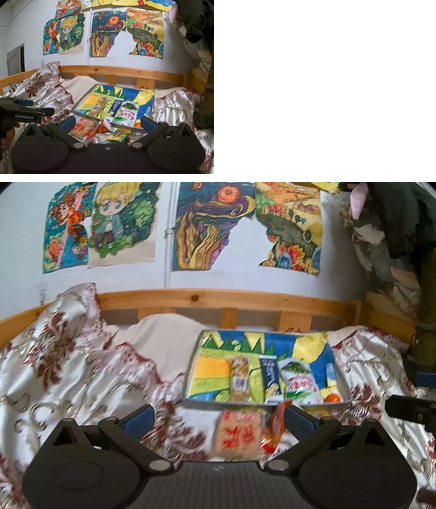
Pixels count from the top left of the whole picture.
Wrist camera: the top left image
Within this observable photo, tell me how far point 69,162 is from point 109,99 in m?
0.50

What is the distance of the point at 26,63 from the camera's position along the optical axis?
0.94 metres

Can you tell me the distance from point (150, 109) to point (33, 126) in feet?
1.39

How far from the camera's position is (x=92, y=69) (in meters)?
0.66

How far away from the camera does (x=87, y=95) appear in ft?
1.85

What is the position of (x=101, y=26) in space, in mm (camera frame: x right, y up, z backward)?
(-49, 475, -609)

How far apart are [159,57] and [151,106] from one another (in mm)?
375

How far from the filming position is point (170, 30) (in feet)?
1.61

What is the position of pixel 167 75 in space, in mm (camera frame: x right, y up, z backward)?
(367, 103, -544)

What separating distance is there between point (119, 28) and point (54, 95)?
1.987 ft

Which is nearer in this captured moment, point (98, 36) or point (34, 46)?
point (98, 36)

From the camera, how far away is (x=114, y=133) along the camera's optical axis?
1.005ft

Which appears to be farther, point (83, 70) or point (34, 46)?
point (34, 46)

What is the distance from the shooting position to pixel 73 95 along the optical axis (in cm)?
58.3

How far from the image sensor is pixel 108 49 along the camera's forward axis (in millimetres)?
658

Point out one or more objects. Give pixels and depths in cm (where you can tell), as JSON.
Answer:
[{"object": "grey tray", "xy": [79, 111]}, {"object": "tan biscuit packet", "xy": [100, 105], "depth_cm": 45.4}, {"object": "dark blue packet", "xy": [115, 108], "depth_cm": 46.1}, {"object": "orange wrapper", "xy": [103, 126], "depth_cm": 34.6}]

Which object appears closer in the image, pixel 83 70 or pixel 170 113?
pixel 170 113

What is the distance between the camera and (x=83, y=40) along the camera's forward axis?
0.68 m
